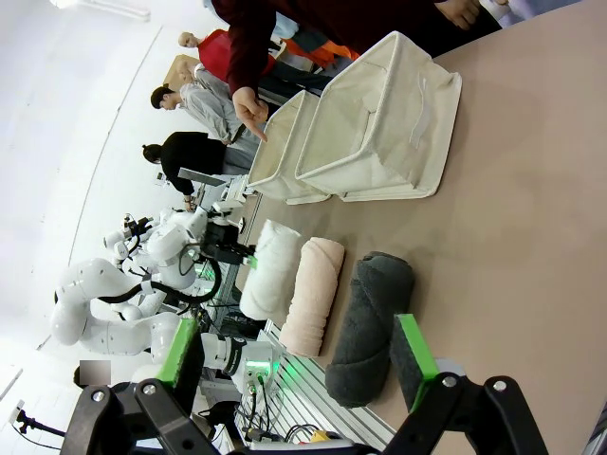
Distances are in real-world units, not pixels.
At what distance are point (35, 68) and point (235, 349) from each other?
5.050 metres

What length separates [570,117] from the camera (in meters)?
0.284

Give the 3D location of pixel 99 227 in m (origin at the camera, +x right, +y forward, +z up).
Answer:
(-2.782, 4.109, 0.094)

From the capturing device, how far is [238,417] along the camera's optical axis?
1.141 metres

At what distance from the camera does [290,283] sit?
30.50 inches

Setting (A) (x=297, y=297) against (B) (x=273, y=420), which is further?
(B) (x=273, y=420)

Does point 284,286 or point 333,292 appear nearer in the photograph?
point 333,292

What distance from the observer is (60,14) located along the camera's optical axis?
336.9 cm

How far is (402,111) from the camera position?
16.98 inches

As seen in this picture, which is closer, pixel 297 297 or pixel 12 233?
pixel 297 297

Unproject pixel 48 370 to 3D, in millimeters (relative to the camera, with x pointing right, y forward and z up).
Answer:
(-3087, 3110, -1647)

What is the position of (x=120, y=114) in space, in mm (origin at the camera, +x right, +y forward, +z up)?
(-2500, 4049, 1633)

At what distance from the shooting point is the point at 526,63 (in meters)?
0.353

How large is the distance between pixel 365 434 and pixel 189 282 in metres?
0.555

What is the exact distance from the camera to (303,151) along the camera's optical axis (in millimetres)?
675

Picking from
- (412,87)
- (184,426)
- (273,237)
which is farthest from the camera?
(273,237)

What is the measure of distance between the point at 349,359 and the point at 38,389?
13.042 ft

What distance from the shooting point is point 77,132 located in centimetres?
382.0

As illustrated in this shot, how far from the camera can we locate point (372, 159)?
1.417 feet

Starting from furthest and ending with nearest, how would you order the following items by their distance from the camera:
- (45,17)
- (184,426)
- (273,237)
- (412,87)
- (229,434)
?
1. (45,17)
2. (229,434)
3. (273,237)
4. (412,87)
5. (184,426)

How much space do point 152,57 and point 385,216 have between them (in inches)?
191.51

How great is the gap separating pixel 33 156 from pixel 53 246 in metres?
1.284

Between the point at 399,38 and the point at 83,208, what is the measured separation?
472.6 centimetres
